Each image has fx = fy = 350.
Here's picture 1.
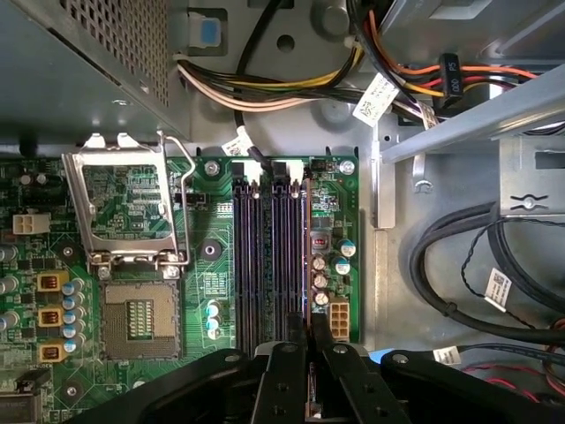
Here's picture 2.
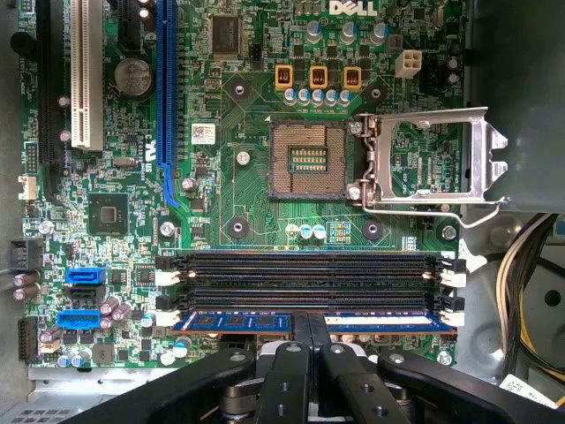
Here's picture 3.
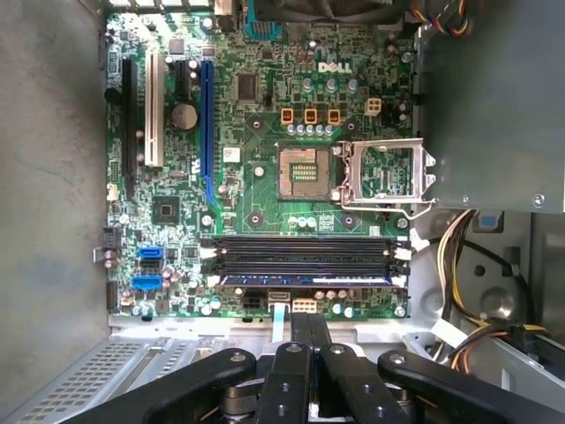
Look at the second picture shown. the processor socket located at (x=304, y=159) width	4.0 cm
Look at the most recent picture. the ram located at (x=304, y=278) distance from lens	27.2 cm
